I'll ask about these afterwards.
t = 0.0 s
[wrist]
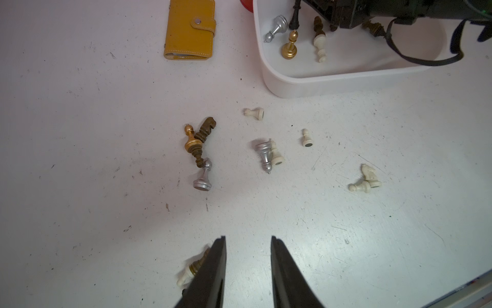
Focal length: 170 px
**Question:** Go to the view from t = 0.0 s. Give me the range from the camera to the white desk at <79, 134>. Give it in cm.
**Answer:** That's 26.5cm.

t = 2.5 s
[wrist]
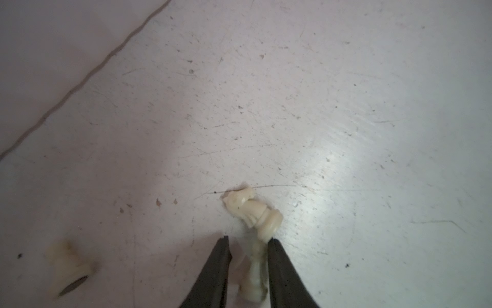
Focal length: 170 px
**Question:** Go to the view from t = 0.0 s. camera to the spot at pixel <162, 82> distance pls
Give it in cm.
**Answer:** 28.2cm, roughly.

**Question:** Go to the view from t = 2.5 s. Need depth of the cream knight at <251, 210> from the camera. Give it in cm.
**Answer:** Roughly 9.5cm.

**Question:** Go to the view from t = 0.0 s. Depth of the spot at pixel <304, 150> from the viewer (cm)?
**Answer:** Estimated at 25.9cm.

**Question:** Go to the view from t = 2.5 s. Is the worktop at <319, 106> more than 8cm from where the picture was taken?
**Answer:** yes

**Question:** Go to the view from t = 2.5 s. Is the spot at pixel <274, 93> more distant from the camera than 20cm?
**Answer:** no

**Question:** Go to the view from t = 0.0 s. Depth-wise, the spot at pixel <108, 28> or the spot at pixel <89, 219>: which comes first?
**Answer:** The spot at pixel <89, 219> is closer.

